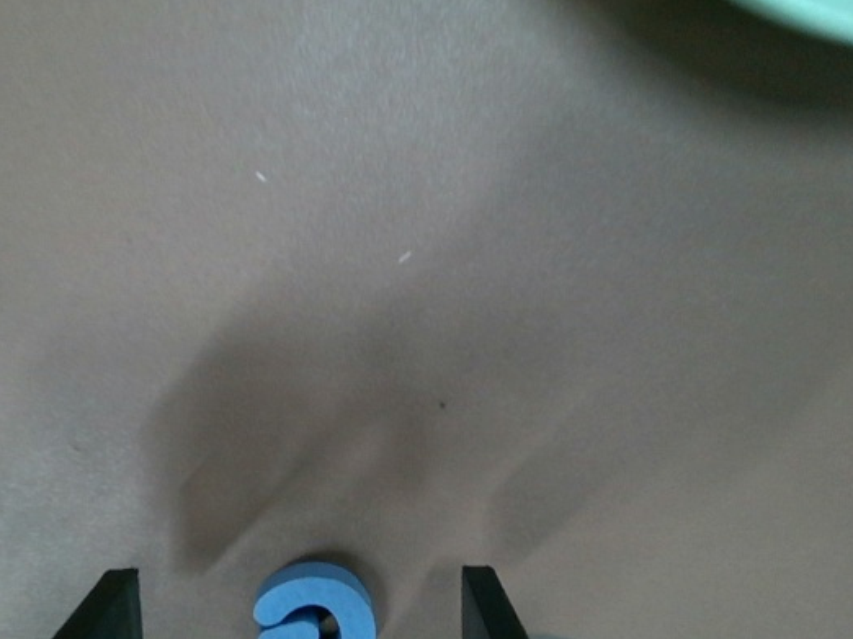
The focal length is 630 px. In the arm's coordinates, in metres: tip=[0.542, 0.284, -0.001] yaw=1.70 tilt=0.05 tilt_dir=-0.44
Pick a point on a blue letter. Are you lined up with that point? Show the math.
Blue letter: pixel (317, 623)
Spot straight below the gripper: (300, 585)
Offset right in the picture: about 0.004 m
Offset up in the picture: about -0.009 m
Picture right, in the arm's axes = (cos(yaw), sin(yaw)) = (cos(1.70), sin(1.70)) = (-0.129, 0.992)
Picture up, in the arm's axes = (-sin(yaw), cos(yaw)) = (-0.992, -0.129)
Move = offset right * picture right + offset up * picture up = 0.004 * (-0.129, 0.992) + (-0.009) * (-0.992, -0.129) = (0.008, 0.005) m
New position = tip + move = (0.542, 0.284) + (0.008, 0.005) = (0.550, 0.289) m
Length of the move = sqrt(0.008^2 + 0.005^2) = 0.009 m
Lined up (within 0.02 m)? 0.009 < 0.02, so yes
